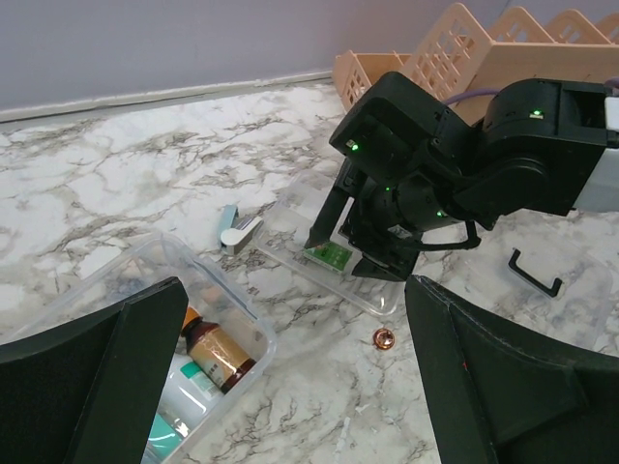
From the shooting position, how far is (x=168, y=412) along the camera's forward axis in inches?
14.38

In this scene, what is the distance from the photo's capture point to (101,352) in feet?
0.29

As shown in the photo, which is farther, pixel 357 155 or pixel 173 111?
pixel 173 111

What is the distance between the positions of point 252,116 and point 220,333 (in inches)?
14.99

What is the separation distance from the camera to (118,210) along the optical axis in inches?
19.52

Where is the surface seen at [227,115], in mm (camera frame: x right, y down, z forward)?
(-140, -200, 623)

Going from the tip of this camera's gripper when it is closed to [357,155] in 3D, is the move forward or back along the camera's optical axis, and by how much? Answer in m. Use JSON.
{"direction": "forward", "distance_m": 0.133}

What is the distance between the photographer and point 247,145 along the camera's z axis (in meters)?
0.60

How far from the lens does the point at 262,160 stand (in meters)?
0.59

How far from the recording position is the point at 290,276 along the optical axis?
493 millimetres

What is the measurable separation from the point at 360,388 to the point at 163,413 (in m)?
0.21

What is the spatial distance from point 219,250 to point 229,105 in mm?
279

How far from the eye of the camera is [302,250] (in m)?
0.52

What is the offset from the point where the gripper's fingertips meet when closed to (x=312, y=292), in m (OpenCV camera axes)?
(0.007, 0.053, 0.339)

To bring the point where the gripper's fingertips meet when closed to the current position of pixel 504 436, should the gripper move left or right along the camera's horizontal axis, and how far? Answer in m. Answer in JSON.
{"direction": "right", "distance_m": 0.046}

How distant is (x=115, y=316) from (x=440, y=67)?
0.45 meters

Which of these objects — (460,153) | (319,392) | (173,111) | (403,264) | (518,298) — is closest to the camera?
(460,153)

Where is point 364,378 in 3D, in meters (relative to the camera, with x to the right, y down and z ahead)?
(0.060, 0.166, 0.444)

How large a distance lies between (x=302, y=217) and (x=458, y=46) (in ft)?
0.93

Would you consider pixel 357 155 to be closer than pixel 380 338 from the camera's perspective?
Yes

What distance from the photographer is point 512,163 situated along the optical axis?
22.2 centimetres

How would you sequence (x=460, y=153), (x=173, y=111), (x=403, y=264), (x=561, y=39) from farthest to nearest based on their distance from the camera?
(x=173, y=111) → (x=561, y=39) → (x=403, y=264) → (x=460, y=153)

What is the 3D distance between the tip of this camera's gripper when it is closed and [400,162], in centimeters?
16.3

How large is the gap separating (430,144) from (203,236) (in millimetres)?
337

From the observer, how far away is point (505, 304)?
0.53 meters

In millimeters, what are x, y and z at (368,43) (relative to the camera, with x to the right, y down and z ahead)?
(110, -378, 738)

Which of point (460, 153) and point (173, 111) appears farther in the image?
point (173, 111)
